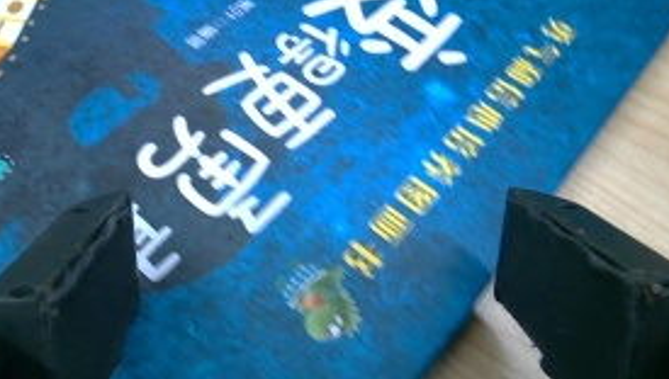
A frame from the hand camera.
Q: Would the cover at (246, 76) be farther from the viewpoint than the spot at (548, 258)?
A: Yes
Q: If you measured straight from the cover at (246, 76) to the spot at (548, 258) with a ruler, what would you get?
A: Taking depth into account, the cover at (246, 76) and the spot at (548, 258) are 8.4 centimetres apart.
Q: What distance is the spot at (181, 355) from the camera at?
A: The distance from the camera to the spot at (181, 355) is 9.6 centimetres.
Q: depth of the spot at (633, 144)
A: From the lens, the spot at (633, 144) is about 14.0 centimetres away.
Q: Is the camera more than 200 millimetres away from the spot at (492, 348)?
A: No
